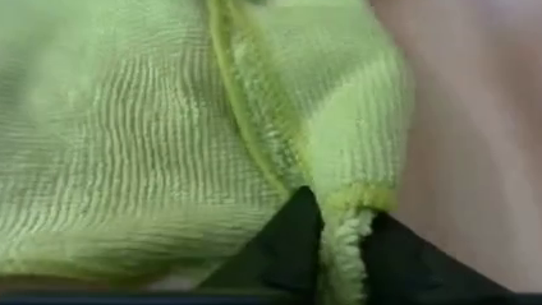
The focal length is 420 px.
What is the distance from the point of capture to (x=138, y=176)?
0.109 m

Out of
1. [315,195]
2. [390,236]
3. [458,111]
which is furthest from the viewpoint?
[458,111]

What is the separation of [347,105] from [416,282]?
2.24 inches

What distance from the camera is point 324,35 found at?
0.122 metres

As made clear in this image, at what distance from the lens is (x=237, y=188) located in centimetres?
10.9

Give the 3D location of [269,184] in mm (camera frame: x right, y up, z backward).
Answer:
(0, -8, -109)

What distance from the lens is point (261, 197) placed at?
10.8cm

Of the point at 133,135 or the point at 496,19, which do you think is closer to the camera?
the point at 133,135

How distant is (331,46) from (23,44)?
0.296ft

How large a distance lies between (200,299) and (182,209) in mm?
72

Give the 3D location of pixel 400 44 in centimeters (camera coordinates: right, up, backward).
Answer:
(4.3, 3.6, -13.4)

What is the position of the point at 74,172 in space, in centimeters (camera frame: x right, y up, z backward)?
(-5.0, -0.5, -10.8)

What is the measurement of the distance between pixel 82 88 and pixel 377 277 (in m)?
0.093

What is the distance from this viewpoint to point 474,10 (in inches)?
5.82

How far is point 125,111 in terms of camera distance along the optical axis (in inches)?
4.50

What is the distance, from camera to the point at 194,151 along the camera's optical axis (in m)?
0.111

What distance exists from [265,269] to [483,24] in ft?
0.427

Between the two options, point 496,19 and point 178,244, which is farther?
point 496,19

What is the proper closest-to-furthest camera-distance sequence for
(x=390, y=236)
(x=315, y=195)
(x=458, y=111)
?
(x=390, y=236) → (x=315, y=195) → (x=458, y=111)

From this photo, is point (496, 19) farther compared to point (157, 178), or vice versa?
point (496, 19)

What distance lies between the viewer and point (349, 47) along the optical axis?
0.119m

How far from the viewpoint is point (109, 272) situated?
0.331 ft
